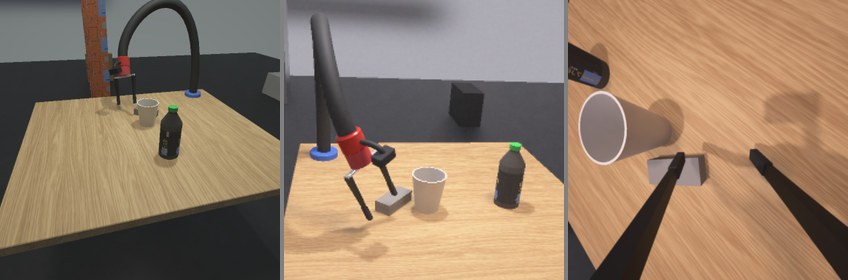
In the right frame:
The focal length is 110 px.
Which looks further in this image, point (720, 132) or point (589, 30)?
point (589, 30)

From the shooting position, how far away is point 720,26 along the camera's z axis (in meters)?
0.178

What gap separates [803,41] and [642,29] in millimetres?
298

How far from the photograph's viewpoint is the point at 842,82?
13.6 centimetres

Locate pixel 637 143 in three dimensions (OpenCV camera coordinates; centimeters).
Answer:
(-9.1, 0.4, 13.8)

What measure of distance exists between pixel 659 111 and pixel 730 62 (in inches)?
6.26

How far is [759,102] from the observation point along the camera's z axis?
0.166m

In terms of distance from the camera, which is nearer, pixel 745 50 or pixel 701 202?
pixel 745 50

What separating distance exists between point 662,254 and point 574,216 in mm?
335

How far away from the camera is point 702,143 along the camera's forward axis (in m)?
0.197

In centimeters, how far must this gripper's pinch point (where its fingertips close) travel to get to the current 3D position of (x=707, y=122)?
7.4

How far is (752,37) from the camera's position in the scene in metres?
0.165

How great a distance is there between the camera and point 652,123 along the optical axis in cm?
16.2

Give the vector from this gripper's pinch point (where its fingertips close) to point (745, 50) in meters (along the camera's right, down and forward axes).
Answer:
(0.047, -0.161, 0.026)

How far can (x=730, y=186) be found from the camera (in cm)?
18.5

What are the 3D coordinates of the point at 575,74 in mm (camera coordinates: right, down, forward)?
(-271, -133, 219)

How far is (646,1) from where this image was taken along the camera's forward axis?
0.725 feet

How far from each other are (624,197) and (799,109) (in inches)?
15.80

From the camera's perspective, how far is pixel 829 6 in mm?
136

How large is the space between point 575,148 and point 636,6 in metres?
0.403

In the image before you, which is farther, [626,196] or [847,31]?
[626,196]

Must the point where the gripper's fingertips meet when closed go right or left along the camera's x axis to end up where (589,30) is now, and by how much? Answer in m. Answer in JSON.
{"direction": "left", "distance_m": 0.318}

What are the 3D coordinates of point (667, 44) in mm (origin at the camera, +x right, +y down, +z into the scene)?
(-80, -187, 210)

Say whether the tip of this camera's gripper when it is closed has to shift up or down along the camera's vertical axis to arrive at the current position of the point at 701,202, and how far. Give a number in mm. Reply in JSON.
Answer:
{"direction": "down", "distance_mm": 97}

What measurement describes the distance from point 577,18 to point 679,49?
35.4 cm
